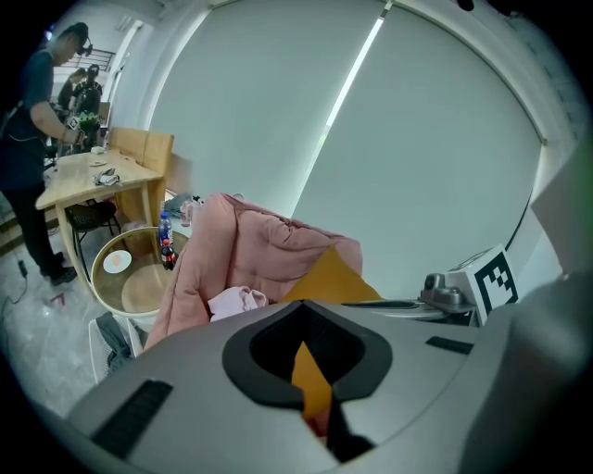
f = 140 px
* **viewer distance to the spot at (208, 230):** 38.4 cm
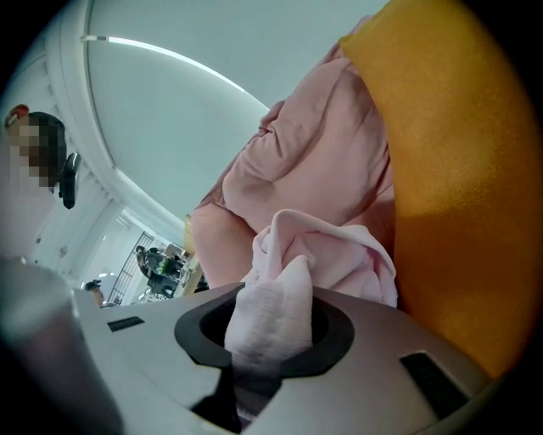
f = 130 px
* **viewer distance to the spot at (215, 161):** 70.5 cm
